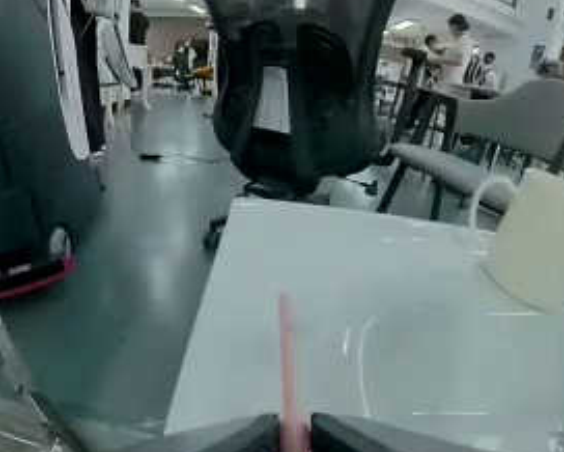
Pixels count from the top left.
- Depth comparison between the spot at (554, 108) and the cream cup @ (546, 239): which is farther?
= spot at (554, 108)
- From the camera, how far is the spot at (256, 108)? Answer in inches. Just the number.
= 30
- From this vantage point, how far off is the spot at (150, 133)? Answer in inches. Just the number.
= 94
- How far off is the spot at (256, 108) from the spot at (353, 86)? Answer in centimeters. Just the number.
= 24
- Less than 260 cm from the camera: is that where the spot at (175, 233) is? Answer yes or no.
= Yes.
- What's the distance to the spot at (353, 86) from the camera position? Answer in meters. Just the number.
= 0.71
